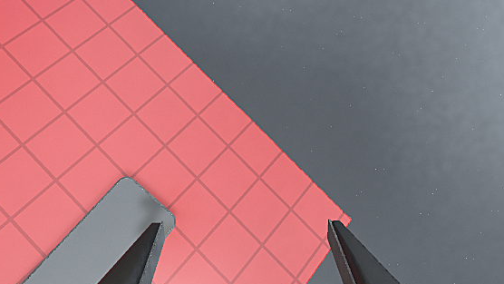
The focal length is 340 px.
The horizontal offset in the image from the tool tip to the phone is 14.9 cm left.
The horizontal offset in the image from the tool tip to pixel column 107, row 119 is 15.1 cm left.
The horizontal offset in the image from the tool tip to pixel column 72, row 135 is 18.4 cm left.
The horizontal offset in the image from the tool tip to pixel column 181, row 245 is 6.4 cm left.
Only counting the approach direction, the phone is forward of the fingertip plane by 16.5 cm.
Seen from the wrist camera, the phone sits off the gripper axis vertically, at 15.3 cm down.
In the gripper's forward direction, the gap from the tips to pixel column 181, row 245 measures 18.9 cm.
